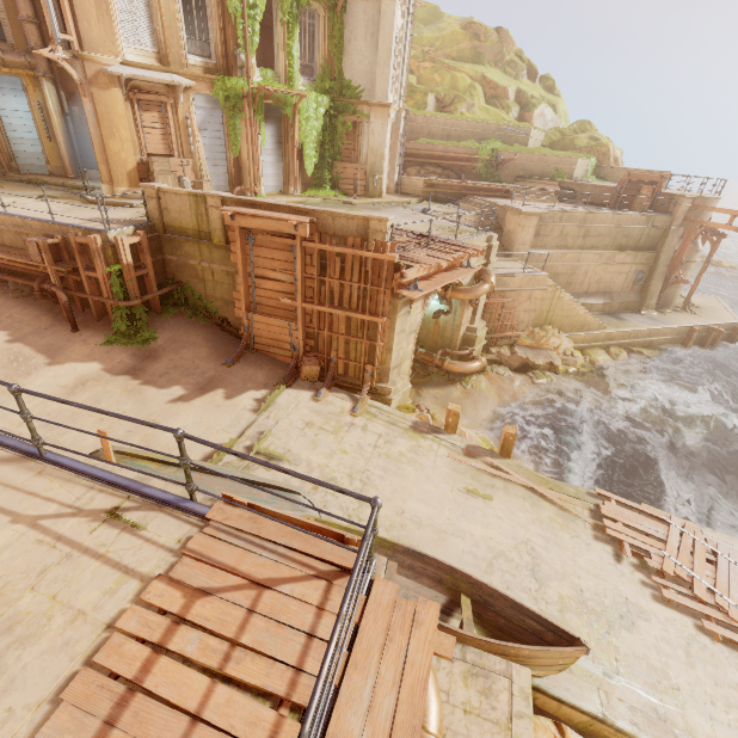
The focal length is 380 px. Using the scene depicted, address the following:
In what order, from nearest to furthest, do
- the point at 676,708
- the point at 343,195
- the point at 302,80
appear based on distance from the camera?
the point at 676,708, the point at 302,80, the point at 343,195

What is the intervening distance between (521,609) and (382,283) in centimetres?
825

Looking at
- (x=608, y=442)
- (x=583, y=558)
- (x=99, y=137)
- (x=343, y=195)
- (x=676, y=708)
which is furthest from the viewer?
(x=343, y=195)

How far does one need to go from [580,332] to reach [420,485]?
16.0 meters

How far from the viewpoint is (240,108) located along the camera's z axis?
16.8 metres

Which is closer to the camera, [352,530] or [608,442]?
[352,530]

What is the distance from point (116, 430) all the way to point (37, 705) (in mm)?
8032

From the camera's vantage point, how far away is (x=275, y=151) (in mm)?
19056

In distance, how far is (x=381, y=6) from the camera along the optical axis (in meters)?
17.8

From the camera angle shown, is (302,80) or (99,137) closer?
(99,137)

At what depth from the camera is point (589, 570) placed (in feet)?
30.5

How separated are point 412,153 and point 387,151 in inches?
194

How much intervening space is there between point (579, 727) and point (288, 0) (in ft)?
83.4

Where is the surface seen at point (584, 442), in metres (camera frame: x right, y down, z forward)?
(9.24, 3.14, 16.31)

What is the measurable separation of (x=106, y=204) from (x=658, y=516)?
21528 millimetres

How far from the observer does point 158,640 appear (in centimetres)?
298

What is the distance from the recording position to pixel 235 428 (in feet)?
33.9

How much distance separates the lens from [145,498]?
4128 millimetres

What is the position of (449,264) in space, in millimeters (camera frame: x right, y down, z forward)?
(2512, -3247, 11820)

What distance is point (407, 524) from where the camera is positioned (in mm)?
9089

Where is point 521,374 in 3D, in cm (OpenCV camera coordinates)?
(776, 27, 1938)

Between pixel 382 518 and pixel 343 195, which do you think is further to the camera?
pixel 343 195

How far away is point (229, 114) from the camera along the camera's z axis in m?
16.7
